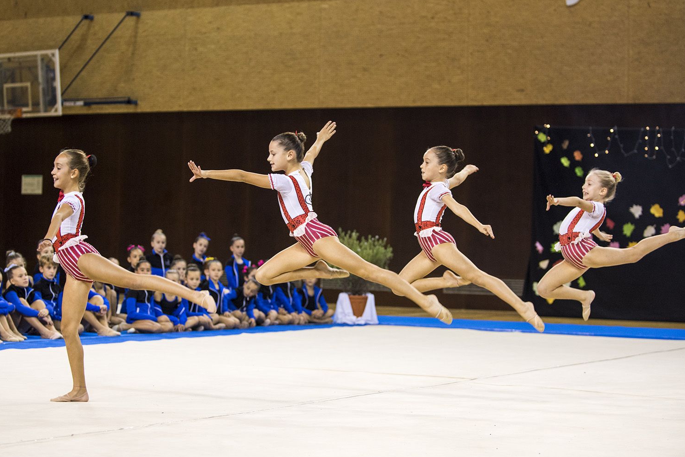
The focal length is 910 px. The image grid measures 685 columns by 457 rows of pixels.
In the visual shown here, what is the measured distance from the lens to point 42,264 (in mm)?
10393

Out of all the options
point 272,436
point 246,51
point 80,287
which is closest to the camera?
point 272,436

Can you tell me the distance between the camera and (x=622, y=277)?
1358 cm

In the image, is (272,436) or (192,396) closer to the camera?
(272,436)

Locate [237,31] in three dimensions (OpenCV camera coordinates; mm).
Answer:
(-1850, -3481, 16092)

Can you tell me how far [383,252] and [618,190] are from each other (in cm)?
357

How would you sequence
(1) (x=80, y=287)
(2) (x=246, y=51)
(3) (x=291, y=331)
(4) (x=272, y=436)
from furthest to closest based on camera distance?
1. (2) (x=246, y=51)
2. (3) (x=291, y=331)
3. (1) (x=80, y=287)
4. (4) (x=272, y=436)

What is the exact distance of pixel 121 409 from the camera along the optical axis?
6.17m

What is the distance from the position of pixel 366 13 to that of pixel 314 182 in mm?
3036

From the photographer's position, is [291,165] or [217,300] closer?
[291,165]

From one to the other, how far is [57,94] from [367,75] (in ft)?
18.1

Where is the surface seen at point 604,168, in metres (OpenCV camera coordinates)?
(3.88, -0.89, 13.45)

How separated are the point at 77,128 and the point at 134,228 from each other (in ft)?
7.37

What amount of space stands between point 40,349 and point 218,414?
13.2ft

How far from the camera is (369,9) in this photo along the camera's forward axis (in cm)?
1527

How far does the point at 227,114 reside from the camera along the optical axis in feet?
53.6

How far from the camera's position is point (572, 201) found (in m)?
6.46

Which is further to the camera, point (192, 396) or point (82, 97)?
point (82, 97)

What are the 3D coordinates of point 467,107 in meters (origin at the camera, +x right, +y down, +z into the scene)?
(2.06, -1.99, 14.97)

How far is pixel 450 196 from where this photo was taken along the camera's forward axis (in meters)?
6.86

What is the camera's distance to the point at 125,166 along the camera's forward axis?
56.1 feet

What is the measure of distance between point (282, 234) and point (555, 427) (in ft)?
34.9

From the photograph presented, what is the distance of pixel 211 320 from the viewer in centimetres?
1202
